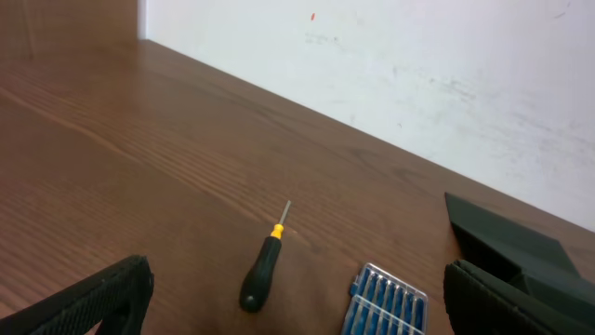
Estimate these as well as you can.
> If the hand keeps moving straight where it points, how far until the fingertips are level with the black-handled screwdriver at 262,274? I need it in cm.
Along the gripper's pointing direction, the black-handled screwdriver at 262,274 lies ahead of the fingertips by 12.4 centimeters.
> gripper has to go left to reach the black-handled screwdriver at 262,274? Answer yes or no.
Yes
